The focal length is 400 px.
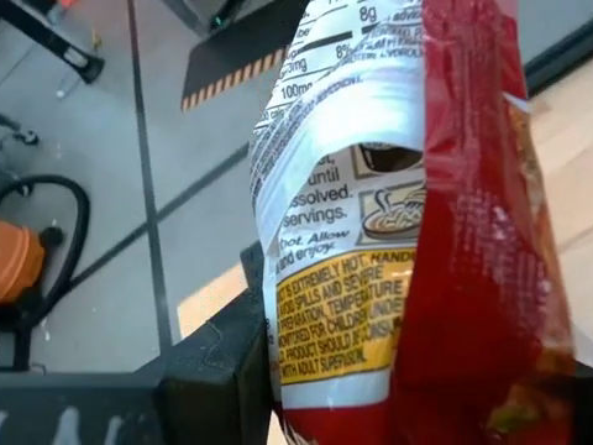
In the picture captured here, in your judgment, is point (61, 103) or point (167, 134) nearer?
point (167, 134)

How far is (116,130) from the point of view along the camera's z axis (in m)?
2.569

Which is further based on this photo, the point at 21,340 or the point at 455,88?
the point at 21,340

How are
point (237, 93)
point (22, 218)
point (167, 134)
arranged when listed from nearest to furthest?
point (237, 93)
point (167, 134)
point (22, 218)

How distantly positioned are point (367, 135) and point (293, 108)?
0.065ft

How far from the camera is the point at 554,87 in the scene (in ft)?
1.049

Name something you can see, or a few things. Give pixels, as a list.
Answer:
- red-and-silver plastic noodle packet [423, 211]

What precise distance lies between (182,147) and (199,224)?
21.10 inches

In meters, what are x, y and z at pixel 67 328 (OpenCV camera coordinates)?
(-1.153, 0.532, 2.012)

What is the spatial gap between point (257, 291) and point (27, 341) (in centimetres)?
260.2

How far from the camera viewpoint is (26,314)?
7.198 ft

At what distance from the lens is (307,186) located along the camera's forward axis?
2.92 inches

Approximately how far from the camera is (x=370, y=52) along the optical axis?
0.245 ft

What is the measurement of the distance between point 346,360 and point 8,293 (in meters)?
2.626

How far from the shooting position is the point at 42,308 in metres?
2.143

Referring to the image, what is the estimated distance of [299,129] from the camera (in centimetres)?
7.8

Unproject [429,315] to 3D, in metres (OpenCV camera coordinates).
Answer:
(0.020, 0.014, 0.060)

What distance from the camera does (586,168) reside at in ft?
0.935
